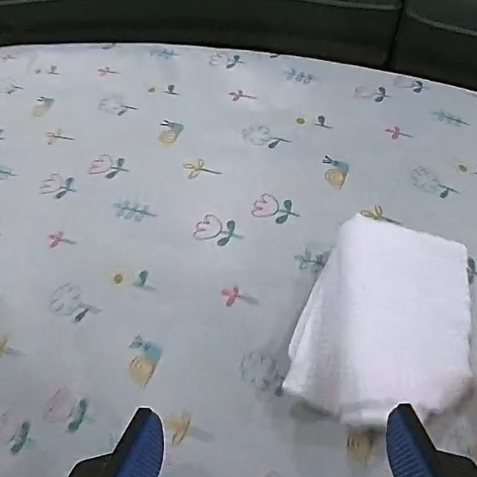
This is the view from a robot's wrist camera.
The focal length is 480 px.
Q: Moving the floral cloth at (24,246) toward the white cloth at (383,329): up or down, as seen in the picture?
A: Down.
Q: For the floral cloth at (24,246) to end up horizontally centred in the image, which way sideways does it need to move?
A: Right.
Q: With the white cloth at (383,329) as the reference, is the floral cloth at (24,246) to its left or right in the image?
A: Left.
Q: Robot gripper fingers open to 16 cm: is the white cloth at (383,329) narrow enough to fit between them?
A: Yes.
